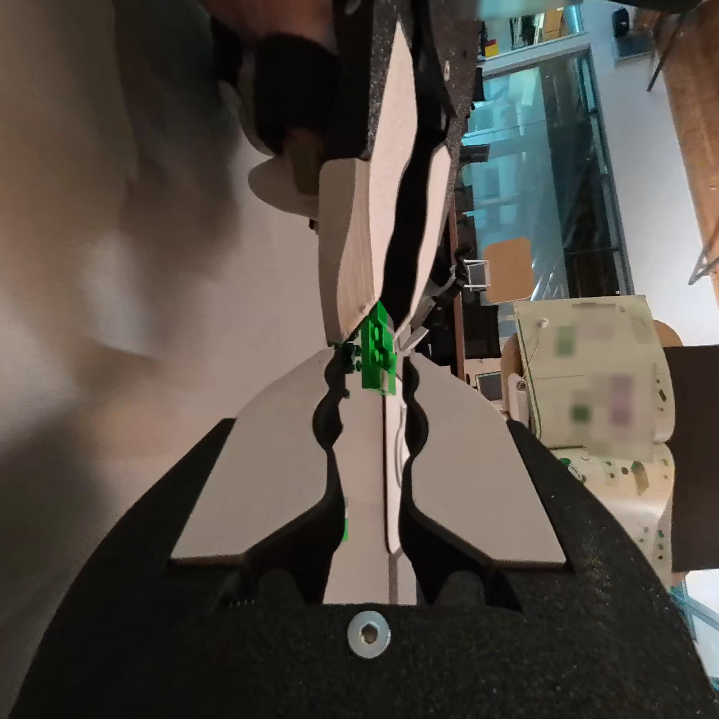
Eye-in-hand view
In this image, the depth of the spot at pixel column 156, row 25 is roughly 0.150 m.
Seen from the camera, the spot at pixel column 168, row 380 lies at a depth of 0.137 m.
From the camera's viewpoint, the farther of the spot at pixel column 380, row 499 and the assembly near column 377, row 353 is the spot at pixel column 380, row 499.
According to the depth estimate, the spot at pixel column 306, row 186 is 0.128 m from the camera.
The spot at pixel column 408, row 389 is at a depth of 0.115 m.
